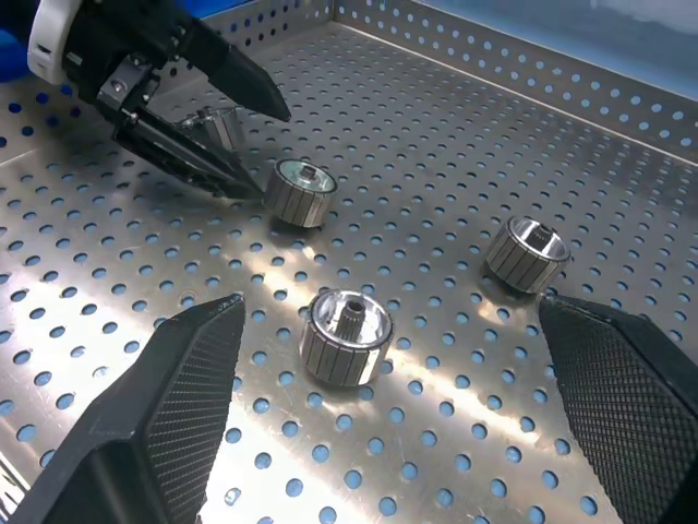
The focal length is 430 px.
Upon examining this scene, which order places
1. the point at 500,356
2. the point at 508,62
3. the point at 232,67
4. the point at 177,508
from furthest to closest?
the point at 508,62 > the point at 232,67 > the point at 500,356 > the point at 177,508

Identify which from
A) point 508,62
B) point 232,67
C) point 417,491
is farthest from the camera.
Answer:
point 508,62

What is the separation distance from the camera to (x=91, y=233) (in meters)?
0.228

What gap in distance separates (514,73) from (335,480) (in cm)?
37.4

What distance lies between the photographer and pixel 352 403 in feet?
0.600

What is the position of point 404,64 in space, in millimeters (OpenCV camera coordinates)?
(58, -190, 408)

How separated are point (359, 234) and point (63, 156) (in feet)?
0.623

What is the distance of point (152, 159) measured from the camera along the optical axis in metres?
0.235

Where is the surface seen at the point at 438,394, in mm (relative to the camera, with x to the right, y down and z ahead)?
(43, 58, 191)

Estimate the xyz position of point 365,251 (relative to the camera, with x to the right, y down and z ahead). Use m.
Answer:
(0.013, -0.007, 0.244)

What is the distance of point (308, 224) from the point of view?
0.236 metres

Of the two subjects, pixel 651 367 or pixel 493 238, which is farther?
pixel 493 238

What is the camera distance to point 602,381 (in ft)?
0.254

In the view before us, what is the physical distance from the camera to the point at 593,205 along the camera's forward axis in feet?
0.976

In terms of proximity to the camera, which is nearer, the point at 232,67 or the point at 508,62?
the point at 232,67

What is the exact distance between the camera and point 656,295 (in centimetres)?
24.9

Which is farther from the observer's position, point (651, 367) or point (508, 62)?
point (508, 62)

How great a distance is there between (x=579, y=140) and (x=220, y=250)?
1.004ft

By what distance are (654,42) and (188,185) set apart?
0.539 metres

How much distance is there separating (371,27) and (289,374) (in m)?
0.384

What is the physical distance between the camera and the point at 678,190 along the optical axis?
323 millimetres

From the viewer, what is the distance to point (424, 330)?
214mm

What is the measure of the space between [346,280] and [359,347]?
0.218 feet
